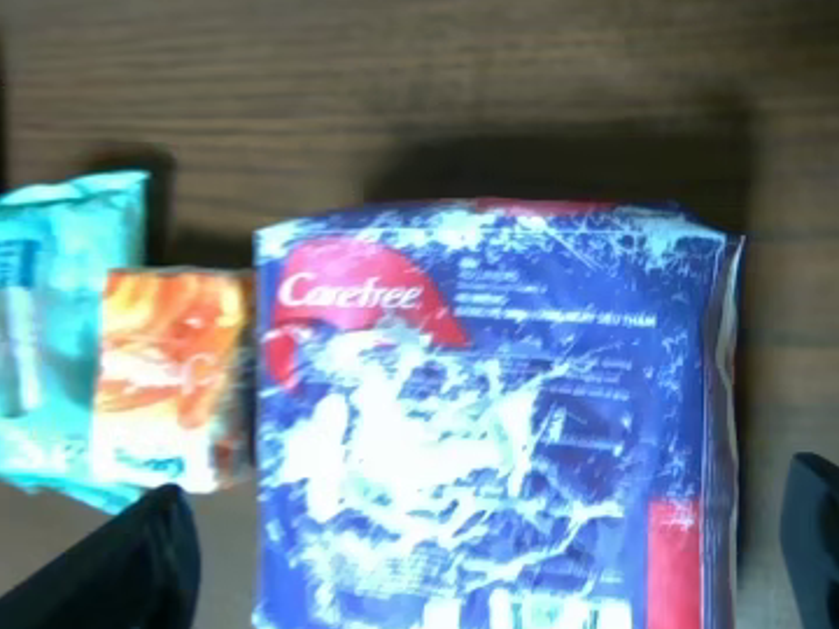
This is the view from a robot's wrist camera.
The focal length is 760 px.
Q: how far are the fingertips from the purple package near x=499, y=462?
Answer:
about 87 millimeters
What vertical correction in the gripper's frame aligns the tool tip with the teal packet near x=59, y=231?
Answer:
31 millimeters down
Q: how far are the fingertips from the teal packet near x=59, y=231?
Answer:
about 229 millimeters
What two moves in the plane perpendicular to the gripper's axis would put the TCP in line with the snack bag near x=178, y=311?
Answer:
97 millimeters left, then 49 millimeters down
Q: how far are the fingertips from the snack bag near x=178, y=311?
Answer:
about 184 millimeters
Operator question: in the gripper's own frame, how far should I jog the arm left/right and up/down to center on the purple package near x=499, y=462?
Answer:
7 millimeters right, then 48 millimeters down
